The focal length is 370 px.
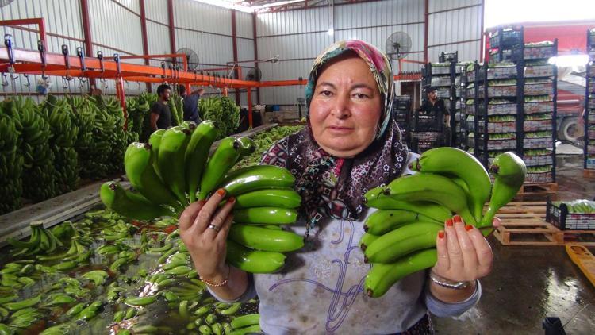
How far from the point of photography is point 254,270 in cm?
133

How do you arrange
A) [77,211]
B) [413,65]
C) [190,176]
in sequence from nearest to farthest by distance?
[190,176], [77,211], [413,65]

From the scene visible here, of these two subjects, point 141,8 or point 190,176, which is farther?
point 141,8

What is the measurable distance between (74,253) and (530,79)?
711 cm

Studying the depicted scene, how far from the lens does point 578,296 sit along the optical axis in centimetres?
323

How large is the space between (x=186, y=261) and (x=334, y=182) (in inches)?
76.9

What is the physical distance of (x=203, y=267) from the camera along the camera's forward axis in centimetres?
129

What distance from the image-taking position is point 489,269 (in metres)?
1.11

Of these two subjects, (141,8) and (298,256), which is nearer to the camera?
(298,256)

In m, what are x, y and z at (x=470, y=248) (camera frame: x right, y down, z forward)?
(0.49, 0.23, 1.07)

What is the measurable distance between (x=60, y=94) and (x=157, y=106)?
7.30m

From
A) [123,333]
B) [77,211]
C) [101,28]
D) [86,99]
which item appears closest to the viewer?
[123,333]

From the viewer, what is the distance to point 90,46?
13125mm

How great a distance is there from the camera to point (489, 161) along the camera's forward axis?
6.78m

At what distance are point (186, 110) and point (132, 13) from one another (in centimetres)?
1005

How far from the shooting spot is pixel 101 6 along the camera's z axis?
13.9 metres

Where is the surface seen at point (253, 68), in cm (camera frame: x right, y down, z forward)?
(-263, -591, 2234)

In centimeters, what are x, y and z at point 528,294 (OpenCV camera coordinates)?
(204, 112, 330)

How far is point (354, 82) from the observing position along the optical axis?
1.41 m

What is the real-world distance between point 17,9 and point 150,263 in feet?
36.0

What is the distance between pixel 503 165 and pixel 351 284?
2.27 feet

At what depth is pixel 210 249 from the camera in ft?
3.97
